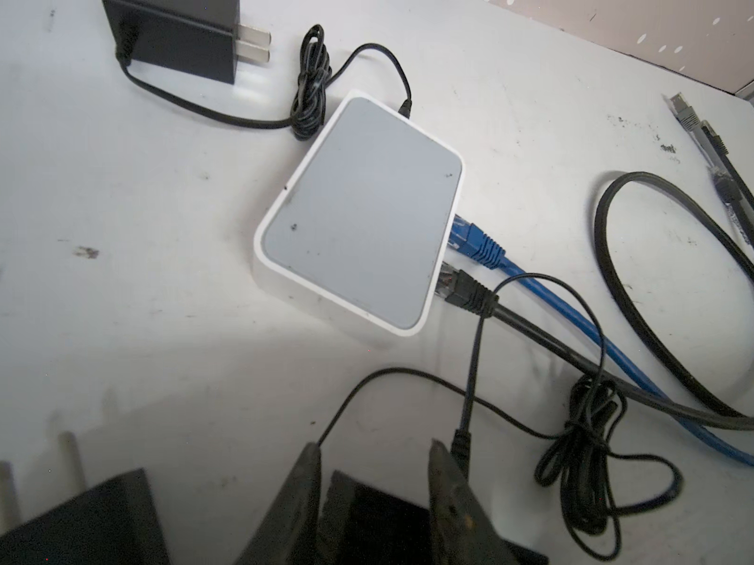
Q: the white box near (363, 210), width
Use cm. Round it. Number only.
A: 7
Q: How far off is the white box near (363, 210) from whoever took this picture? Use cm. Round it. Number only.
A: 13
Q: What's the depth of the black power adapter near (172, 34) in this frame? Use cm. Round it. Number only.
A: 14
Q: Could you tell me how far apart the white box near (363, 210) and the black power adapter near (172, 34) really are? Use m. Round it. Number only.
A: 0.11
